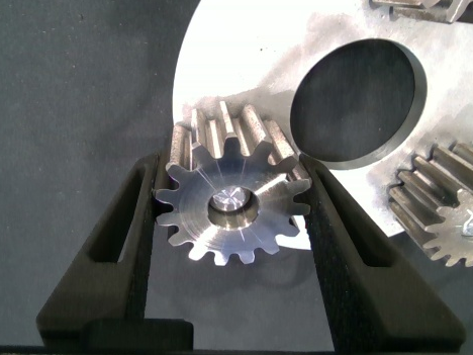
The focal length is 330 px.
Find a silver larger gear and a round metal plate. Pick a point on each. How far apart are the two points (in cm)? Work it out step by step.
Silver larger gear: at (237, 172), depth ≈ 9.8 cm
Round metal plate: at (259, 38), depth ≈ 10.6 cm
Offset across the image ≈ 4.4 cm
Depth offset = 10.6 - 9.8 = 0.8 cm
Distance = sqrt(offset across the image^2 + depth offset^2) = sqrt(4.4^2 + 0.8^2) = 4.5 cm
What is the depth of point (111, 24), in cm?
11.7
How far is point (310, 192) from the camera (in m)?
0.104
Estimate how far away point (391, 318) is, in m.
0.065
